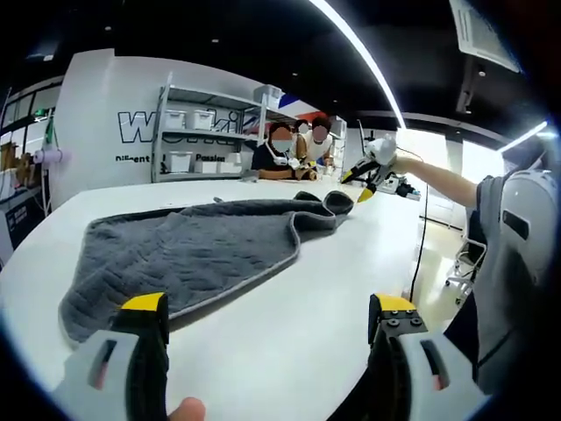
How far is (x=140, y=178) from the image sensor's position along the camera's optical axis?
7.431 ft

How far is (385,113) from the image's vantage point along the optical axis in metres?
4.55

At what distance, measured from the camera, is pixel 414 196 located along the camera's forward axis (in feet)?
9.28

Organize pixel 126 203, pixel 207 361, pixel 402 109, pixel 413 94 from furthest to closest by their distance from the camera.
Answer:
pixel 402 109
pixel 413 94
pixel 126 203
pixel 207 361

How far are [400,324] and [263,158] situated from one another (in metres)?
1.85

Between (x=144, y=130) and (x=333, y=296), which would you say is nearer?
(x=333, y=296)

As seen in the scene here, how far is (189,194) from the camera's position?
2.368 feet

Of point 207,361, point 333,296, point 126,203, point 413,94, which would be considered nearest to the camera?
point 207,361

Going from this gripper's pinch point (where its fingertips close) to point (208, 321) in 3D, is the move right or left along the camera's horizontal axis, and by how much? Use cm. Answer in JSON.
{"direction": "left", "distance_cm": 6.4}

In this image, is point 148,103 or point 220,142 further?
point 220,142

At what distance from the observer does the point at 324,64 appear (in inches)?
112.94

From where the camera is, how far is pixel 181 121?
2079 millimetres

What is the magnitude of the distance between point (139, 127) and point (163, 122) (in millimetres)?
700

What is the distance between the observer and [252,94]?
340.1 cm

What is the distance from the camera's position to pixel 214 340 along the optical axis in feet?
0.41

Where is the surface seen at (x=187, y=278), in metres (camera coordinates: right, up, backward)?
(-0.105, -0.075, -0.187)

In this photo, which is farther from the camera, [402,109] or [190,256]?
[402,109]

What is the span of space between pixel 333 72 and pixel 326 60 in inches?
20.97

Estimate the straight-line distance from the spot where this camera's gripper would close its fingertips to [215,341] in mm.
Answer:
78

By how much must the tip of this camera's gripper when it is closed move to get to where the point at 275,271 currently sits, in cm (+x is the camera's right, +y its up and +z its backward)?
(-0.1, -3.0, -12.7)

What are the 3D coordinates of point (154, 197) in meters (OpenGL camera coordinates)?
(-0.482, 0.061, -0.608)

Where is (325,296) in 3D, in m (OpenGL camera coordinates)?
(0.057, -0.099, -0.203)

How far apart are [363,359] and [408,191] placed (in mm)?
3853

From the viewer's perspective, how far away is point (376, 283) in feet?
0.74

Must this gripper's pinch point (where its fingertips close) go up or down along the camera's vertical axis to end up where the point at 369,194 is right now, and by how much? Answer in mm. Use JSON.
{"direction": "up", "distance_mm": 107}

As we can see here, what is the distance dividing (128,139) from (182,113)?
100.4 cm

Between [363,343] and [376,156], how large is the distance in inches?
18.51
